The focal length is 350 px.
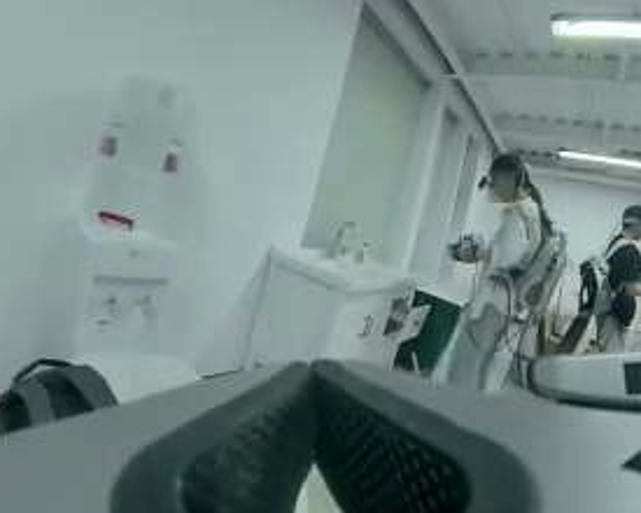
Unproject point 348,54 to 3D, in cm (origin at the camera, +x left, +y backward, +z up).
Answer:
(-18.2, -189.8, 121.4)

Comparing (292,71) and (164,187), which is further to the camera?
(292,71)

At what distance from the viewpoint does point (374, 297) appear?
6.128 feet

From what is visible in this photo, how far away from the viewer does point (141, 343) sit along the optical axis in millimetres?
1065

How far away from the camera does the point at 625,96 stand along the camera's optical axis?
2733mm

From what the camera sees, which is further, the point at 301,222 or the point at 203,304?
the point at 301,222

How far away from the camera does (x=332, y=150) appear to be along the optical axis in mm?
2236

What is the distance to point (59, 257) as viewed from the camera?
1039mm

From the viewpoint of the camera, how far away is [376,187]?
2.843 metres

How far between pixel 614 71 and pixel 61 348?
411.9cm

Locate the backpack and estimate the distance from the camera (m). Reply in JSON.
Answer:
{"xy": [52, 392], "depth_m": 0.654}

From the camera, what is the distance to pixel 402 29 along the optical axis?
7.708ft

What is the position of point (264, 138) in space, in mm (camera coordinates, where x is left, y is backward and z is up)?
(265, -1576, 551)

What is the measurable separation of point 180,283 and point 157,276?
0.452 meters

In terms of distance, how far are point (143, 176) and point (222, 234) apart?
63.6cm

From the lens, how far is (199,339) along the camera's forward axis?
5.344 feet

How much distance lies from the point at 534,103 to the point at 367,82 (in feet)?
8.718

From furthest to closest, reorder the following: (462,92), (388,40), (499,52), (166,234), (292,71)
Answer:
(462,92), (499,52), (388,40), (292,71), (166,234)
